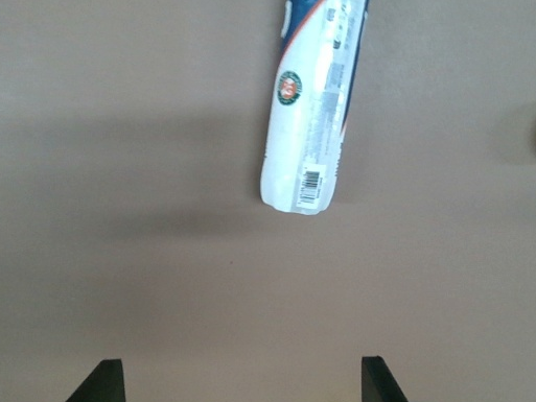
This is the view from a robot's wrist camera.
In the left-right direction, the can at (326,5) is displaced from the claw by 5.9 cm right.
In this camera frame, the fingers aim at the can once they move up.
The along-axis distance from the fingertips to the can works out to 19.3 cm.
